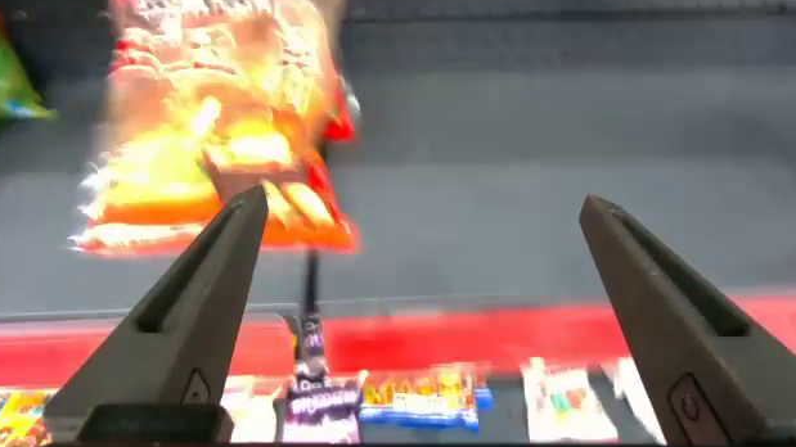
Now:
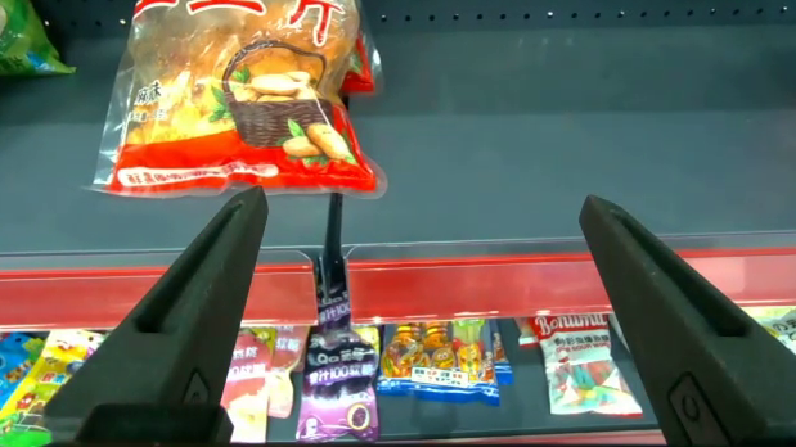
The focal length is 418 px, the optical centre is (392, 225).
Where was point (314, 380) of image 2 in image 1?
[297, 408]
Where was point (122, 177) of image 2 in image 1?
[101, 236]
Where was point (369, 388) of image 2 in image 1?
[351, 416]
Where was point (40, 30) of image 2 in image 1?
[21, 74]
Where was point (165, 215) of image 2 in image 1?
[144, 272]
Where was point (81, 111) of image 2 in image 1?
[60, 158]
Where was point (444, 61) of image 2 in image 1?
[420, 104]
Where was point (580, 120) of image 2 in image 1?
[549, 168]
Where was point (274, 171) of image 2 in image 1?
hidden
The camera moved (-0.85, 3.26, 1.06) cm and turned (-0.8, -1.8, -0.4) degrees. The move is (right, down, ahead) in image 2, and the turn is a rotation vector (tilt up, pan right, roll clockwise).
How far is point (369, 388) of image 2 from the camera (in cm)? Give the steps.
In image 1: (351, 416)
Lens distortion: small
Without the rotation = (351, 416) rotated by (0.8, 1.8, 0.4) degrees = (363, 408)
Disparity in y = 408 - 388 = 20 px
Pixels from centre = 408 - 225 = 183 px
Depth = (focal length × move down - pixels from centre × move ahead) / disparity = (418 × 3.26 - 183 × 1.06) / 20 = (1362.68 - 193.98) / 20 = 1168.7 / 20 = 58.4 cm
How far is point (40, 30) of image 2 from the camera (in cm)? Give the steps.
In image 1: (21, 74)
Lens distortion: small
Without the rotation = (21, 74) rotated by (0.8, 1.8, 0.4) degrees = (43, 69)
Disparity in y = 69 - 30 = 39 px
Pixels from centre = 69 - 225 = -156 px
Depth = (focal length × move down - pixels from centre × move ahead) / disparity = (418 × 3.26 - (-156) × 1.06) / 39 = (1362.68 - (-165.36)) / 39 = 1528.04 / 39 = 39.2 cm
